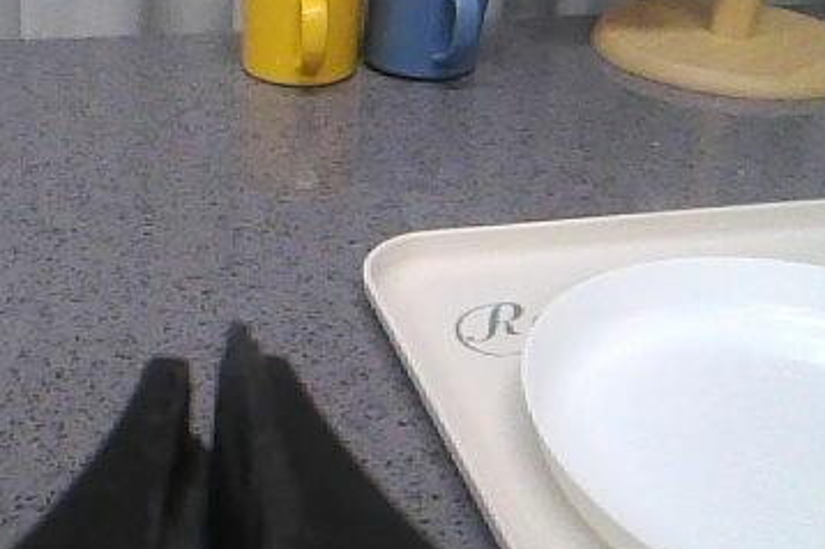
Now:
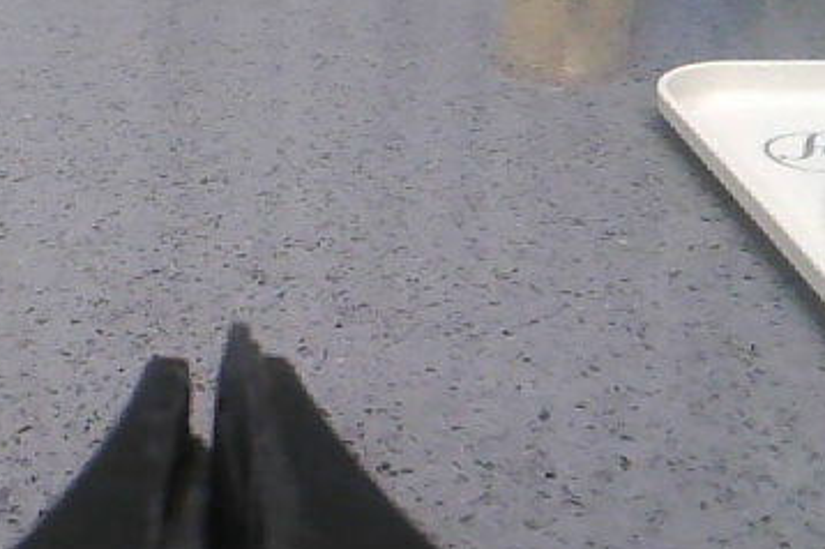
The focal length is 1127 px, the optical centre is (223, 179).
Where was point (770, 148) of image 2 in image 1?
[460, 328]
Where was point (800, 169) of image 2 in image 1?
[484, 353]
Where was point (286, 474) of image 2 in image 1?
on the gripper
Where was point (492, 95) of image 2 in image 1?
[217, 276]
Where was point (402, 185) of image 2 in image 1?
hidden
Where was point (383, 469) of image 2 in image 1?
out of view
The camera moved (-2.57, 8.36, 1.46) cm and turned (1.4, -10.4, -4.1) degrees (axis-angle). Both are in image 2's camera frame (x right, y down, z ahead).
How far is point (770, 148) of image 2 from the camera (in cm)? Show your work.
Same point in image 1: (460, 328)
Lens distortion: small
With the camera's turn undone = (460, 328) rotated by (-1.4, 10.4, 4.1) degrees = (673, 391)
Disparity in y = 391 - 148 = 243 px
Pixels from centre = 391 - 179 = 212 px
Depth = (focal length * move down - pixels from centre * move ahead) / disparity = (1127 * 8.36 - 212 * 1.46) / 243 = (9421.72 - 309.52) / 243 = 9112.2 / 243 = 37.5 cm
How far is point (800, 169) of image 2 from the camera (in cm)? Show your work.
Same point in image 1: (484, 353)
Lens distortion: small
With the camera's turn undone = (484, 353) rotated by (-1.4, 10.4, 4.1) degrees = (698, 420)
Disparity in y = 420 - 169 = 251 px
Pixels from centre = 420 - 179 = 241 px
Depth = (focal length * move down - pixels from centre * move ahead) / disparity = (1127 * 8.36 - 241 * 1.46) / 251 = (9421.72 - 351.86) / 251 = 9069.86 / 251 = 36.1 cm
